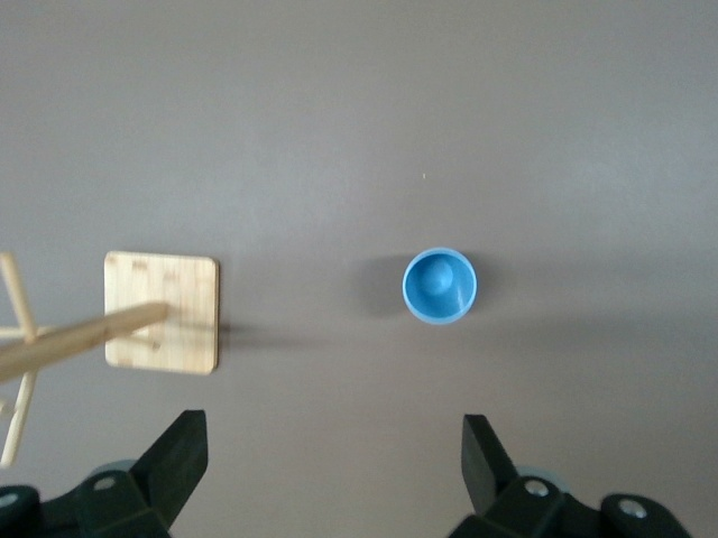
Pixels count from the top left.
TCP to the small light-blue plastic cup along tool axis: 40.7 centimetres
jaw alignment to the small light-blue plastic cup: 11.1 centimetres right, 1.0 centimetres up
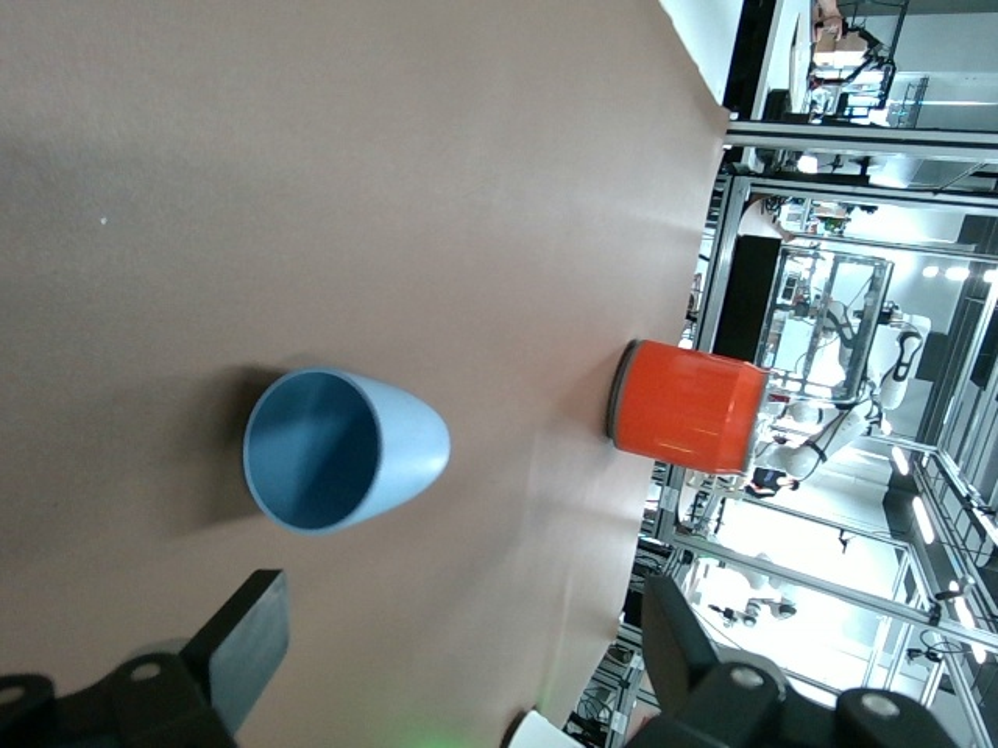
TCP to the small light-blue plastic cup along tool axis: 17.5 centimetres
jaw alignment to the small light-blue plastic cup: 8.1 centimetres left, 1.1 centimetres up
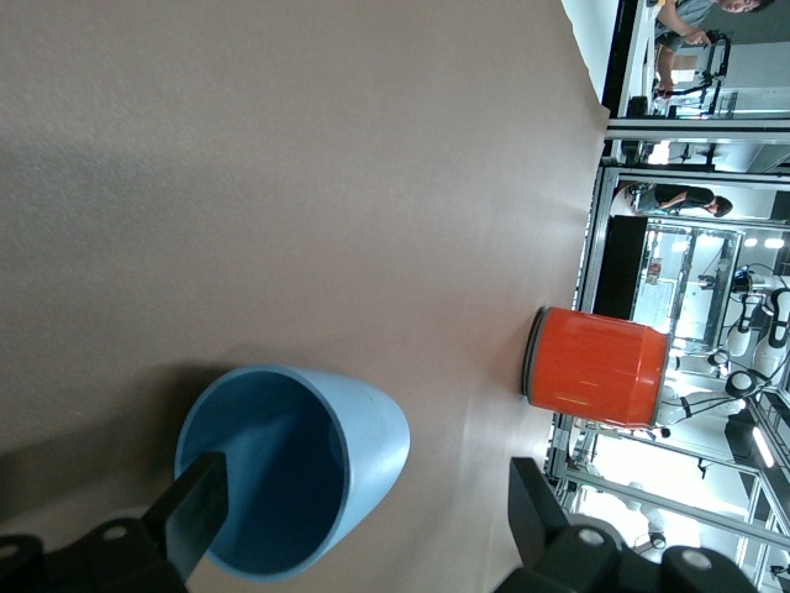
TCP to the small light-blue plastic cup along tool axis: 9.1 centimetres
